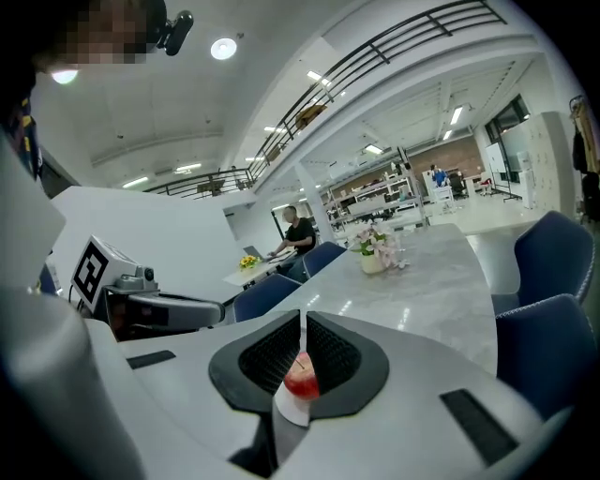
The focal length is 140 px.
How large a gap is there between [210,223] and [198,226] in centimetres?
25.3

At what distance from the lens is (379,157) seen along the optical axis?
1999 mm

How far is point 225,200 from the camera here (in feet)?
12.701

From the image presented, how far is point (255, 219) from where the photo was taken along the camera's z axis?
216.63 inches

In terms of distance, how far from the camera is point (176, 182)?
3229 mm

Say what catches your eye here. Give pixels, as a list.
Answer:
- apple (303, 374)

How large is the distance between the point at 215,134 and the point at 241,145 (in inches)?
47.27

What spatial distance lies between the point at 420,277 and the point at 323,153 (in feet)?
13.400

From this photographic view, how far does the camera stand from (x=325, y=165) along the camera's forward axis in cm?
434.6

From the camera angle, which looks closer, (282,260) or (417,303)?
(417,303)

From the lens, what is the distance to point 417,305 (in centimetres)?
27.8

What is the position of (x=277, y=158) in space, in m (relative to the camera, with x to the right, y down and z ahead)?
(-0.565, -2.109, 3.252)

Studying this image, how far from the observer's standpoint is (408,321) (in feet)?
0.829

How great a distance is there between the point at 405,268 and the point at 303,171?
312.6cm

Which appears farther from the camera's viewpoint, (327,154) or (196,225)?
(327,154)

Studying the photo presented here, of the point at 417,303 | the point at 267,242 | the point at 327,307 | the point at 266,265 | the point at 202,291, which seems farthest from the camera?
the point at 267,242

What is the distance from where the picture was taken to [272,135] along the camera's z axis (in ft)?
10.953

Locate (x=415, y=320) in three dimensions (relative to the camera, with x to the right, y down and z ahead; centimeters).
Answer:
(26.2, 17.7, 24.4)
